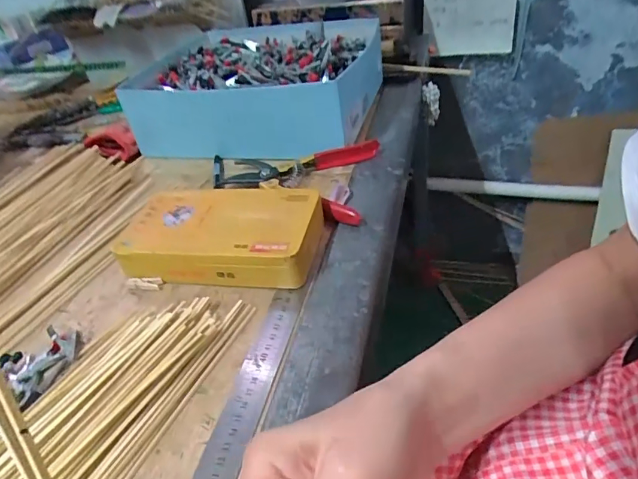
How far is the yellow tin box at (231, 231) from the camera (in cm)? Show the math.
Edges: (120, 232), (319, 243)
Real size across the view ≈ 19.3 cm
Size in pixels = √((319 - 120)² + (243 - 232)²) = 199 px
Focal length ≈ 450 px
Distance = focal length × real size / size in pixels = 450 × 19.3 / 199 = 43.6 cm
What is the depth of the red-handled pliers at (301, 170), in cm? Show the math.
Edges: (213, 181), (362, 218)
Real size across the view ≈ 17.7 cm
Size in pixels = √((362 - 213)² + (218 - 181)²) = 154 px
Distance = focal length × real size / size in pixels = 450 × 17.7 / 154 = 51.7 cm
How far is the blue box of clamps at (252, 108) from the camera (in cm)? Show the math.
Edges: (117, 97), (383, 75)
Real size across the view ≈ 39.2 cm
Size in pixels = √((383 - 117)² + (97 - 75)²) = 267 px
Distance = focal length × real size / size in pixels = 450 × 39.2 / 267 = 66.1 cm
